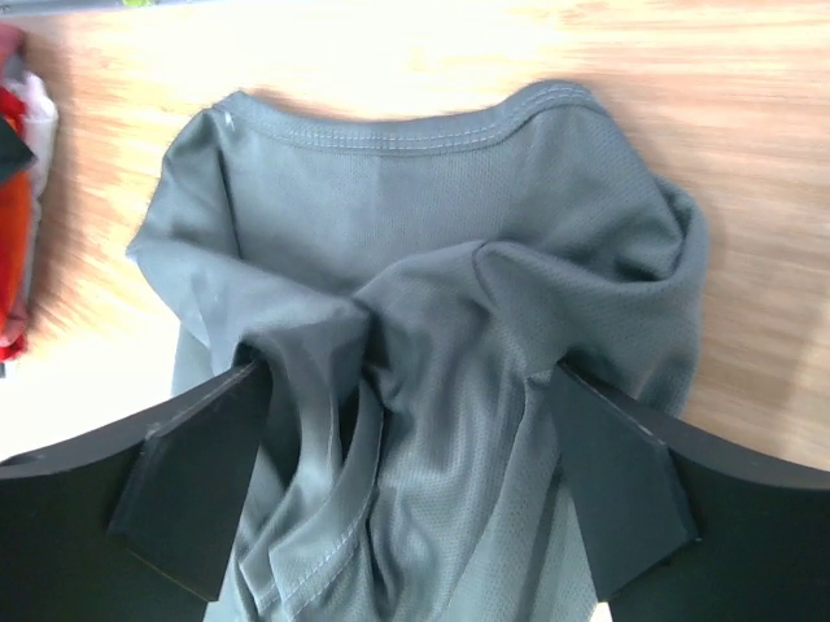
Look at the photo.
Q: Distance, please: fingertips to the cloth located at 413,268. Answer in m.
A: 0.032 m
